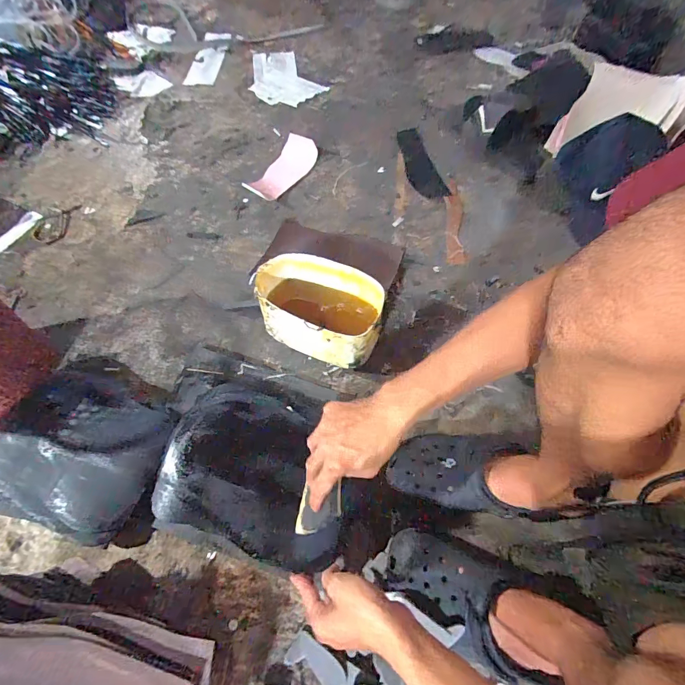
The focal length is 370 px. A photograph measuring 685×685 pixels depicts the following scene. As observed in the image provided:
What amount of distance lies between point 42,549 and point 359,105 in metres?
1.195

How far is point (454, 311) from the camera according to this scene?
69.2 centimetres

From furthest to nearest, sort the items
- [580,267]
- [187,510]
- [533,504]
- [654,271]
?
1. [187,510]
2. [533,504]
3. [580,267]
4. [654,271]

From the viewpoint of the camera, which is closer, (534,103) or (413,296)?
(413,296)

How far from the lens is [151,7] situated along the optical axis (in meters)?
1.175

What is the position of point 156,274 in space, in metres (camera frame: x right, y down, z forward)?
(-0.369, -0.135, 0.733)

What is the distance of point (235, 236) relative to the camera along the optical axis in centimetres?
79.2

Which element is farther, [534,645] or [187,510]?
[187,510]

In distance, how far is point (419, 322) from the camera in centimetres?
68.4

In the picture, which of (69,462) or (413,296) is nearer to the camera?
(69,462)

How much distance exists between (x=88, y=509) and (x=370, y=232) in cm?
69.9

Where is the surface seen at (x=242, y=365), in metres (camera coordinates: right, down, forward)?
(-0.171, 0.039, 0.630)

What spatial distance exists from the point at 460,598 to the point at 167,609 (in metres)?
0.371

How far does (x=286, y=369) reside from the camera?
638 millimetres

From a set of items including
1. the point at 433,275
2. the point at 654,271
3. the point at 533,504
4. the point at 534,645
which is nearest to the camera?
the point at 654,271

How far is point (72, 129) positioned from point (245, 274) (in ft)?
2.114

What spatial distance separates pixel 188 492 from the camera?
1.651ft

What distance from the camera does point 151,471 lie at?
0.525 meters

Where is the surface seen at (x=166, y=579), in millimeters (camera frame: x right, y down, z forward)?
(-239, 321, 500)

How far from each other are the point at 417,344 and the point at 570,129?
61.9cm

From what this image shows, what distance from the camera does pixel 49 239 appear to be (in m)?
0.780

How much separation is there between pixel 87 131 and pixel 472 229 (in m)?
0.964

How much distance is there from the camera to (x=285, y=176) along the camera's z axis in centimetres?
87.6
